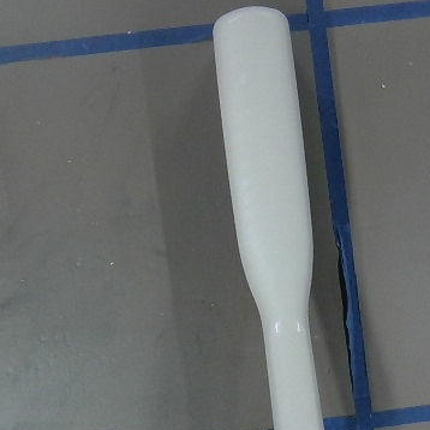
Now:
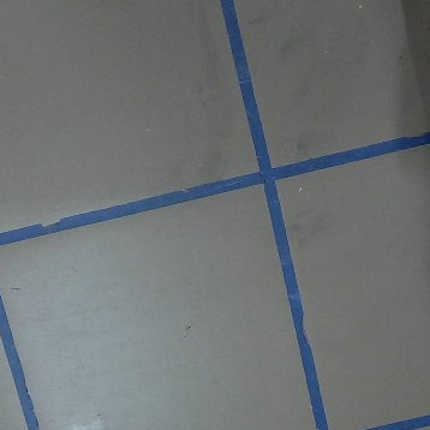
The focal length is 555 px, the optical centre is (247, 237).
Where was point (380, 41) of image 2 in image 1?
[135, 311]
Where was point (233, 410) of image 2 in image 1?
out of view
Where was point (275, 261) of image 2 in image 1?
out of view
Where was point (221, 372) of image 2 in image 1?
out of view
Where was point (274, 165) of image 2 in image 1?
out of view
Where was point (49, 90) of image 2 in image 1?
out of view
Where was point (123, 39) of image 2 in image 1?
out of view
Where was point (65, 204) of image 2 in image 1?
out of view
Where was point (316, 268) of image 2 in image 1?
out of view
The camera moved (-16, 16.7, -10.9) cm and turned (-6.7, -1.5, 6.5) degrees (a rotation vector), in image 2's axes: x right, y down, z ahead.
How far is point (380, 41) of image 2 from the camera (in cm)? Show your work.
Same point in image 1: (135, 311)
Lens distortion: small
Corrected for the turn = (135, 311) rotated by (6.7, 1.5, -6.5) degrees = (156, 257)
Disparity in x = 156 - 380 = -224 px
Pixels from centre = 156 - 247 = -91 px
Depth = (focal length * move right - pixels from centre * move ahead) / disparity = (555 * (-16) - (-91) * (-10.9)) / (-224) = (-8880 - 991.9) / (-224) = -9871.9 / (-224) = 44.1 cm
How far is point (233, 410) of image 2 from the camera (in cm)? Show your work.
Same point in image 1: out of view, so can't triangulate
Depth by eye ≈ 48.4 cm
